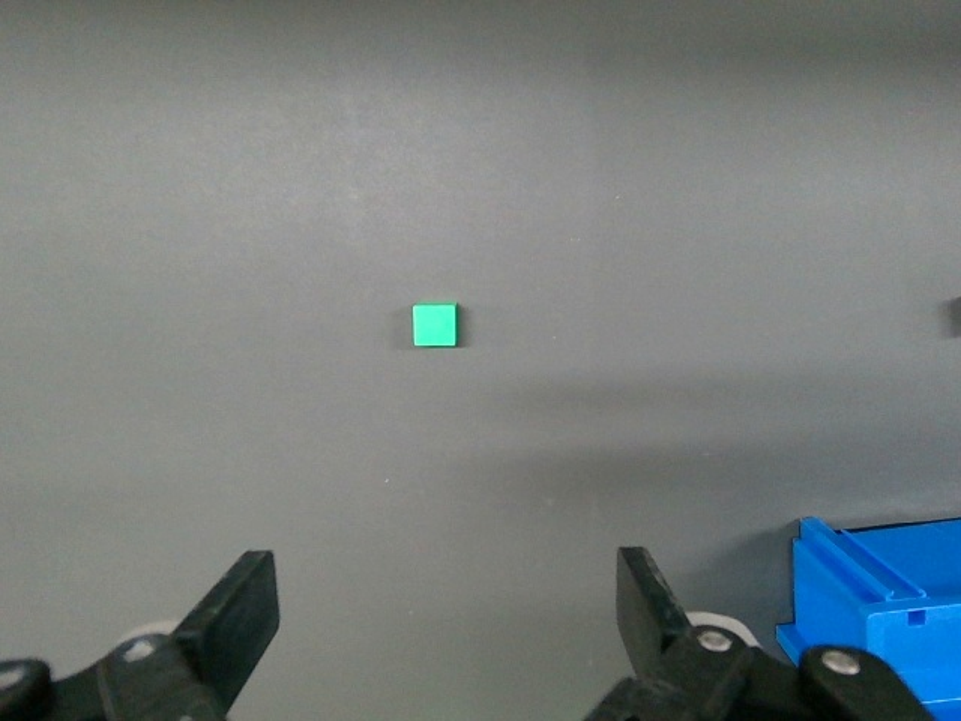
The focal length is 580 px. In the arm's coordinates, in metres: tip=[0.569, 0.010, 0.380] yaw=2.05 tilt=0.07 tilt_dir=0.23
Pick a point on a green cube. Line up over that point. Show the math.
Green cube: pixel (436, 319)
Going straight down, the gripper lands at: (481, 367)
Offset right in the image ≈ -0.037 m
Offset up in the image ≈ 0.048 m
Image right, in the arm's axes = (cos(yaw), sin(yaw)) = (cos(2.05), sin(2.05)) = (-0.461, 0.887)
Image up, in the arm's axes = (-sin(yaw), cos(yaw)) = (-0.887, -0.461)
Move = offset right · image right + offset up · image up = -0.037 · (-0.461, 0.887) + 0.048 · (-0.887, -0.461) = (-0.026, -0.055) m
Goal = tip + move = (0.569, 0.010) + (-0.026, -0.055) = (0.543, -0.045) m
Distance to move = √((-0.026)² + (-0.055)²) = 0.061 m
Lined up already (within 0.02 m)? 0.061 ≥ 0.02, so no
